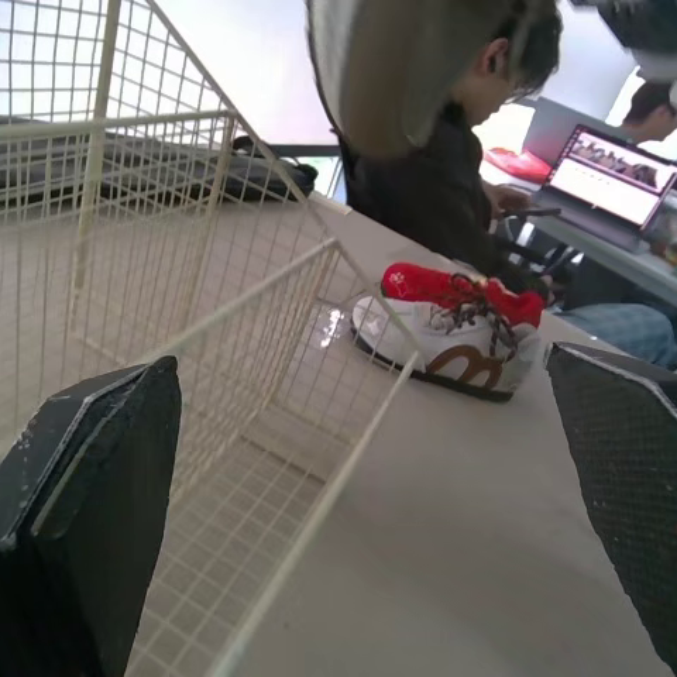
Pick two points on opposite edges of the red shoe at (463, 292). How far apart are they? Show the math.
True size ≈ 15.2 cm
Endpoints: (383, 275), (542, 310)
Apparent size = √((542 - 383)² + (310 - 275)²) = 163 px
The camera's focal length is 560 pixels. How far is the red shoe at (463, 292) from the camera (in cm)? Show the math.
Distance = focal length · true size / apparent size = 560 · 15.2 / 163 = 52.2 cm
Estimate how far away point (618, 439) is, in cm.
8.0
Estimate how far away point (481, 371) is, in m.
0.474
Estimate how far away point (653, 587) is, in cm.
7.2
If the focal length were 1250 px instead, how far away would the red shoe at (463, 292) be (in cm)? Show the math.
Distance = focal length · true size / apparent size = 1250 · 15.2 / 163 = 116.6 cm
